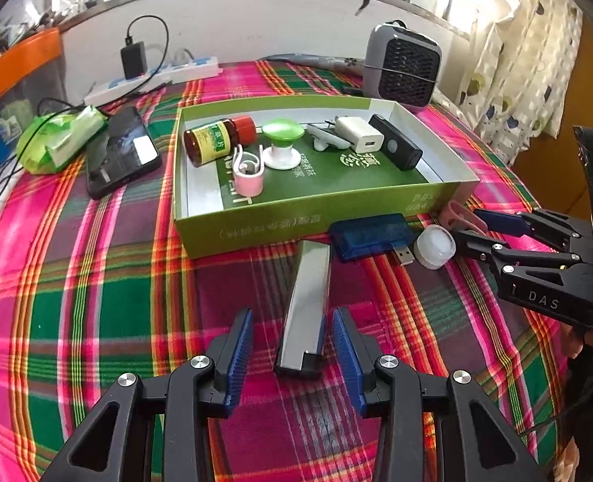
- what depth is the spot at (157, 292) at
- 12.5 centimeters
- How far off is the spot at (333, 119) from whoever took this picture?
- 24.7 centimeters
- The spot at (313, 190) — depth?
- 18.3 centimeters
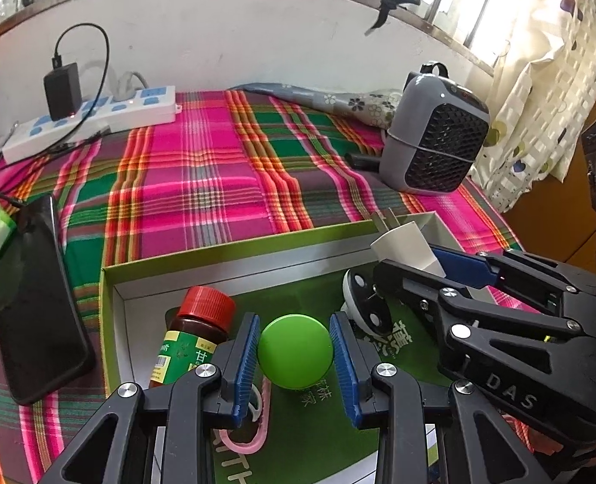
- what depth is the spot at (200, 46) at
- 29.3 centimeters
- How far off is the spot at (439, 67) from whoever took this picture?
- 21.5 centimeters
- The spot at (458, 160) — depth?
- 23.0 centimeters
